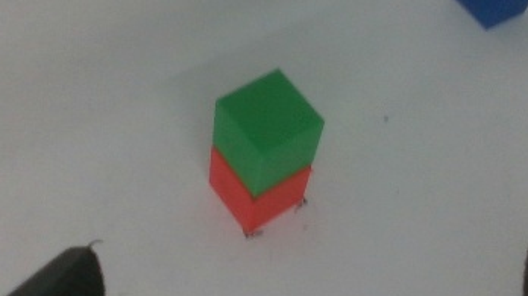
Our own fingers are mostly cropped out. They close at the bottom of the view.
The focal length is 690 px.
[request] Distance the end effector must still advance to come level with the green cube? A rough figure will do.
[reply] About 29 cm
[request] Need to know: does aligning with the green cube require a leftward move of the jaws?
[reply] Yes
